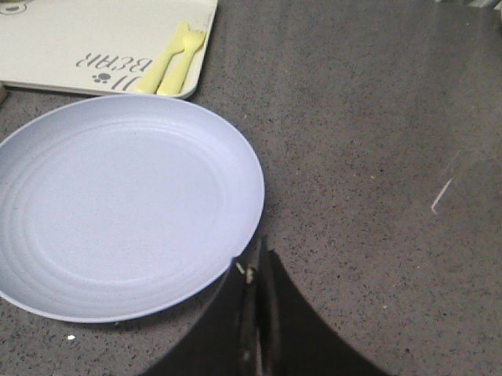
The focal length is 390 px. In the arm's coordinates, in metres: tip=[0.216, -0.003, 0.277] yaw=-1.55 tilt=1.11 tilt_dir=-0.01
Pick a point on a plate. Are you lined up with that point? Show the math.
Plate: pixel (133, 193)
Where the gripper would land, going straight down: below the image
Error right in the image ≈ -0.096 m
Error up in the image ≈ 0.165 m
Image right, in the arm's axes = (cos(yaw), sin(yaw)) = (cos(-1.55), sin(-1.55)) = (0.021, -1.000)
Image up, in the arm's axes = (-sin(yaw), cos(yaw)) = (1.000, 0.021)
Move = error right × image right + error up × image up = -0.096 × (0.021, -1.000) + 0.165 × (1.000, 0.021) = (0.163, 0.099) m
Goal = tip + move = (0.216, -0.003) + (0.163, 0.099) = (0.379, 0.096) m
Distance to move = √(0.163² + 0.099²) = 0.191 m
Lined up (within 0.02 m)? 0.191 ≥ 0.02, so no
